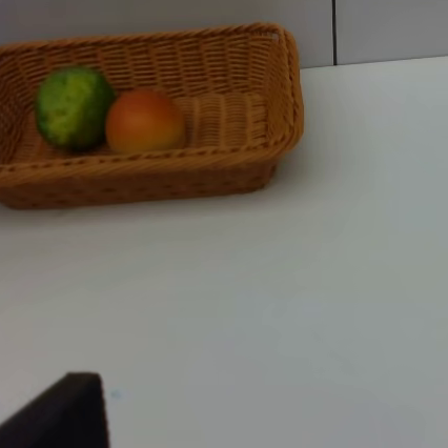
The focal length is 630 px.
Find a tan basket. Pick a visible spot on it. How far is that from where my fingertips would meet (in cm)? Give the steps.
Where the fingertips would meet: at (324, 400), depth ≈ 12.0 cm
Tan basket: at (250, 98), depth ≈ 59.0 cm
Ahead = object depth - fingertip depth = 59.0 - 12.0 = 47.0 cm
Right of the fingertips ≈ -5.0 cm
Down from the fingertips ≈ -16.0 cm
Straight-line distance = √(ahead² + right² + down²) = √(47.0² + (-5.0)² + (-16.0)²) = 49.9 cm
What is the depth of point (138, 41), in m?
0.552
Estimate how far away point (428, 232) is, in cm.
47.5
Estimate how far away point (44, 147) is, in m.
0.562
